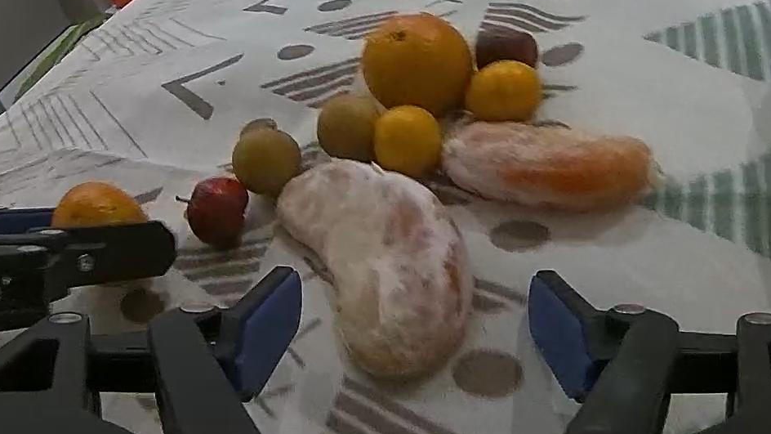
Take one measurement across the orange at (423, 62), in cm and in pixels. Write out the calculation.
Actual size ≈ 4.3 cm
Edge pixels: (363, 53), (472, 71)
Size in pixels = sqrt((472 - 363)^2 + (71 - 53)^2) = 110 px
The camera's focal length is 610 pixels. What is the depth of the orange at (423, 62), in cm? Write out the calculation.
Distance = focal length * actual size / size in pixels = 610 * 4.3 / 110 = 23.8 cm
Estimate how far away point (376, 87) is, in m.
0.235
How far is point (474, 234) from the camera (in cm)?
19.2
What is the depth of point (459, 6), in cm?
29.3
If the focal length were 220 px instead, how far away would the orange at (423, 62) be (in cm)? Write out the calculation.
Distance = focal length * actual size / size in pixels = 220 * 4.3 / 110 = 8.6 cm
